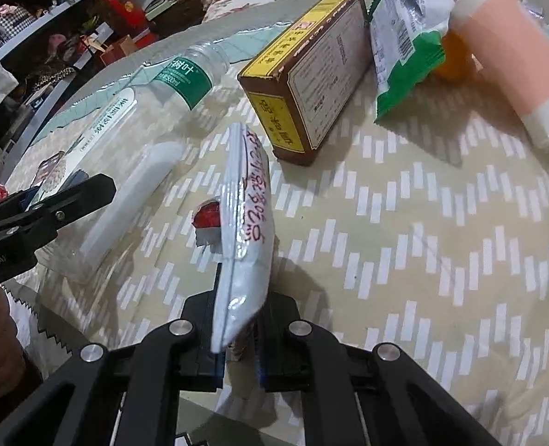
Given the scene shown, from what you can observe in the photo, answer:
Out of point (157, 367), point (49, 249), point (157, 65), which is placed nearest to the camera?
point (157, 367)

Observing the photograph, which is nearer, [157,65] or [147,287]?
[147,287]

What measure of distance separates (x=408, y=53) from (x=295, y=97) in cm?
6.4

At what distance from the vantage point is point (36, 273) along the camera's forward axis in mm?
212

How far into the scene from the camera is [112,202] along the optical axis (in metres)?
0.16

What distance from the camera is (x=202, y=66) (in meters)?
0.20

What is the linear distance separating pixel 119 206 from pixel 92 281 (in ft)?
0.20

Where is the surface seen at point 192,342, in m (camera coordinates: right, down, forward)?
(-0.023, 0.034, 0.074)

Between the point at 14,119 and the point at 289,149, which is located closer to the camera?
the point at 289,149

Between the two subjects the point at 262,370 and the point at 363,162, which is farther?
the point at 363,162

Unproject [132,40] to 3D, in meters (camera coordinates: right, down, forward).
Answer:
(-0.856, -1.133, 1.343)

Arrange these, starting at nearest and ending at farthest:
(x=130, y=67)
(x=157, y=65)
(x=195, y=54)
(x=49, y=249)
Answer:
(x=49, y=249)
(x=195, y=54)
(x=157, y=65)
(x=130, y=67)

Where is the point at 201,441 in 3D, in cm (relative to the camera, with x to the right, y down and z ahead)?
(-2.8, 9.9, 9.7)

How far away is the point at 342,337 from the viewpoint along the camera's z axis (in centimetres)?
10.8

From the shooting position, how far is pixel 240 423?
9.9 cm

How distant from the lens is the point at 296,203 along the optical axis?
147 millimetres

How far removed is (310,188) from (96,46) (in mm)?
1816

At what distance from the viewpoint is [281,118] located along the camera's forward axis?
0.430 ft

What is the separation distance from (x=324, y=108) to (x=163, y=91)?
0.383 feet

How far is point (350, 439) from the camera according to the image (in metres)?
0.04

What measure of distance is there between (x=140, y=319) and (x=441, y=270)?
0.502ft

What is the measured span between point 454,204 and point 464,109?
0.232 feet

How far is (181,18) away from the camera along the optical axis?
143.5 cm
